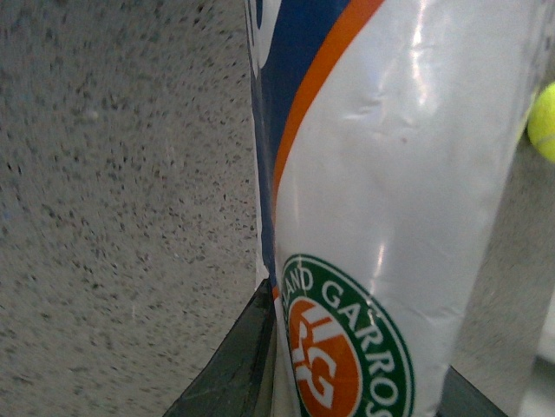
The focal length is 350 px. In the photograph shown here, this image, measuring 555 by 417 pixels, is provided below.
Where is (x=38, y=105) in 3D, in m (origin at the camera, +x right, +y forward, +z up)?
(-0.089, 0.127, 0.040)

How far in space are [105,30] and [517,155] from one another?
0.999ft

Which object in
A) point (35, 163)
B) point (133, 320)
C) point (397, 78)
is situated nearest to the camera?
point (397, 78)

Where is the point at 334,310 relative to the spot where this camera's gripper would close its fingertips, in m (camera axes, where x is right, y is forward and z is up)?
(0.002, -0.041, 0.006)

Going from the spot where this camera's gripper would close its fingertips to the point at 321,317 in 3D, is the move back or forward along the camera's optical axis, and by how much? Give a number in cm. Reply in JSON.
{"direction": "back", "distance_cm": 4.0}

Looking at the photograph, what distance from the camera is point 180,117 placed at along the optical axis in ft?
0.507

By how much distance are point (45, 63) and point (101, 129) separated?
2.9cm

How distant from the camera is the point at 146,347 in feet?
0.528

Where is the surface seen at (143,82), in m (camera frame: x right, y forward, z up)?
(-0.057, 0.144, 0.055)

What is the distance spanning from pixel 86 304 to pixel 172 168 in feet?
0.226

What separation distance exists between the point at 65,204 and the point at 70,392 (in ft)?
0.270

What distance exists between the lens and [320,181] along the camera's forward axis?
0.061m

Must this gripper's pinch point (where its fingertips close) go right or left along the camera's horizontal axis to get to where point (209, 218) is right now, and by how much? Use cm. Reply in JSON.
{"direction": "left", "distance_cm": 4.1}

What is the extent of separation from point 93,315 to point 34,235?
4.2cm

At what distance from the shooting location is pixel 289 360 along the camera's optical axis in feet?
0.222

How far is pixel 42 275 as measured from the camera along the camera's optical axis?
13.7 cm

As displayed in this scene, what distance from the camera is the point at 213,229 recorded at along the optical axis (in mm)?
170

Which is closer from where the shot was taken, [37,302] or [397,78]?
[397,78]

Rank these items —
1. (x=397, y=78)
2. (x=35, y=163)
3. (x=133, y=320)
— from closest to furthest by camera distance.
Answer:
1. (x=397, y=78)
2. (x=35, y=163)
3. (x=133, y=320)

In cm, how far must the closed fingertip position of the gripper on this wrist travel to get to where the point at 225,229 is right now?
8.2

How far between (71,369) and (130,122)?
109mm

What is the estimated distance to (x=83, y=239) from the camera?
143 millimetres

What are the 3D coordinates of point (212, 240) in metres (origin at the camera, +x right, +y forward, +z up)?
(-0.033, 0.171, -0.014)

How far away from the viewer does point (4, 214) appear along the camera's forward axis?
12.8cm

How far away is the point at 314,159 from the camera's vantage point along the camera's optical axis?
62 millimetres

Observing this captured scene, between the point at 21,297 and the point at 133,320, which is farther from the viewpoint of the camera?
the point at 133,320

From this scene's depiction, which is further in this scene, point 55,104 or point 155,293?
point 155,293
